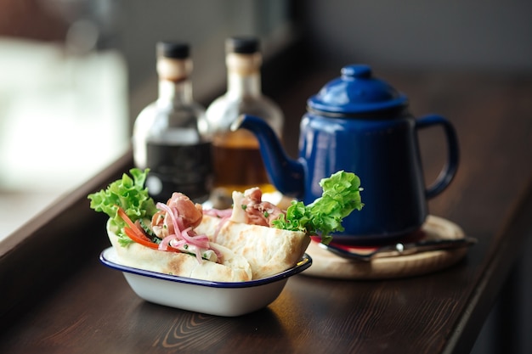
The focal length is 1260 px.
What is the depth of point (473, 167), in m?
1.548
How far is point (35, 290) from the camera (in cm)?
112.2
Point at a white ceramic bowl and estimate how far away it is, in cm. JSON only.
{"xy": [203, 289], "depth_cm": 104.0}
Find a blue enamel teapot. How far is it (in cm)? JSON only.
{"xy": [363, 151], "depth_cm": 116.0}
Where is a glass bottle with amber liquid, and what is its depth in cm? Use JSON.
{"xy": [227, 110], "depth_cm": 136.4}
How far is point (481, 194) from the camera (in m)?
1.426
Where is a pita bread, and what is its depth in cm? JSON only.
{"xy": [182, 261], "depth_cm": 103.4}
